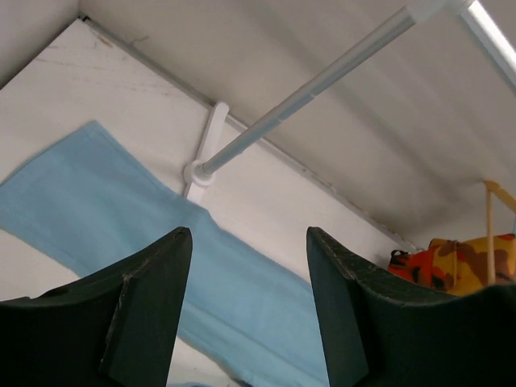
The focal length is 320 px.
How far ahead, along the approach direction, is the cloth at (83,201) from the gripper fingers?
224 millimetres.
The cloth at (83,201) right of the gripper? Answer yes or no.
No.
